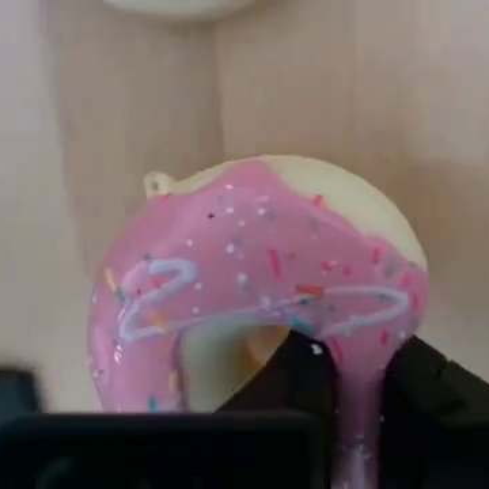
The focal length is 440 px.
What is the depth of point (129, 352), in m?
0.088
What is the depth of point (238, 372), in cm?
9.8
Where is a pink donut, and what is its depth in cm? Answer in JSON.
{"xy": [234, 251], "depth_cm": 7.9}
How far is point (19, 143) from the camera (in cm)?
12.4
